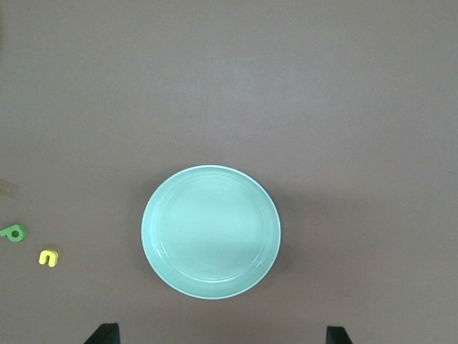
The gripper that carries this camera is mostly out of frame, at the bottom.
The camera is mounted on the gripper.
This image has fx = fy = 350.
To line up with the blue plate seen at (212, 232), the gripper must shift left.
Counting only the direction the gripper points, the blue plate seen at (212, 232) is ahead of the jaw tips by 0.360 m.
